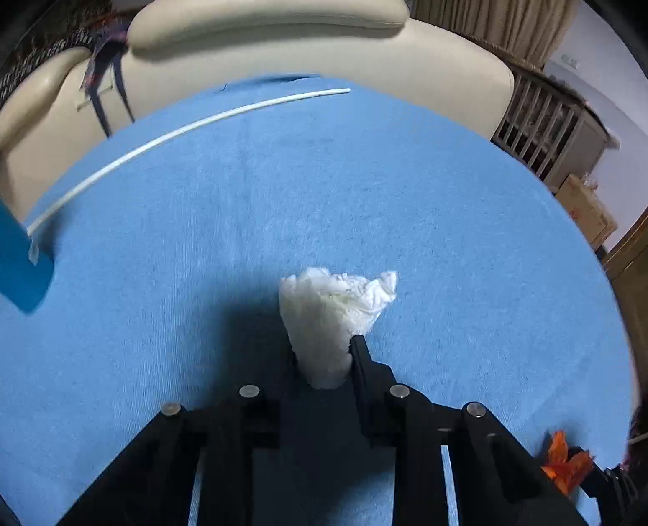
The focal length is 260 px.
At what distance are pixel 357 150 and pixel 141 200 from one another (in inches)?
8.63

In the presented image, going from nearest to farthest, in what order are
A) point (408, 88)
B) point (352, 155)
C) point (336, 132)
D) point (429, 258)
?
point (429, 258) → point (352, 155) → point (336, 132) → point (408, 88)

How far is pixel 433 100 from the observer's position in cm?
43.2

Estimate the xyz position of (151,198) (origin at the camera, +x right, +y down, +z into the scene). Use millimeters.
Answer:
(-156, -61, 191)

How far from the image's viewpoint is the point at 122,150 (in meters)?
0.245

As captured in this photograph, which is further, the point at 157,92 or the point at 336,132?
the point at 157,92

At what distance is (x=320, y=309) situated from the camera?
11.2 cm

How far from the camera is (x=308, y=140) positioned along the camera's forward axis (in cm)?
25.6

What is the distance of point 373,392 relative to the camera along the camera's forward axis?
7.5cm

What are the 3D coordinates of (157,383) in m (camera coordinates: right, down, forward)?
(-0.092, 0.065, 0.108)

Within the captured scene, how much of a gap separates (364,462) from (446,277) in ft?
0.424

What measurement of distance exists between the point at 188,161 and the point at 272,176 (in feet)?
0.327

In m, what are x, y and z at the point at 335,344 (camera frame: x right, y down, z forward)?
(0.005, 0.034, 0.106)

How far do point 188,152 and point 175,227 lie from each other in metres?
0.120

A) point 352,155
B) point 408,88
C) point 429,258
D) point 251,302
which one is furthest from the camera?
point 408,88

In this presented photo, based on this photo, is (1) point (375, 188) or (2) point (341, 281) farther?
(1) point (375, 188)

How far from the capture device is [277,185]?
20.6 cm

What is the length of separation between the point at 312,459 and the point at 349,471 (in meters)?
0.020

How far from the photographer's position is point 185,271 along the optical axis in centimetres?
15.2

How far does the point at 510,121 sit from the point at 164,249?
2123mm

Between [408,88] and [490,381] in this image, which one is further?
[408,88]

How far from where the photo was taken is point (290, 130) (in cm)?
26.8

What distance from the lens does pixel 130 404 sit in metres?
0.098
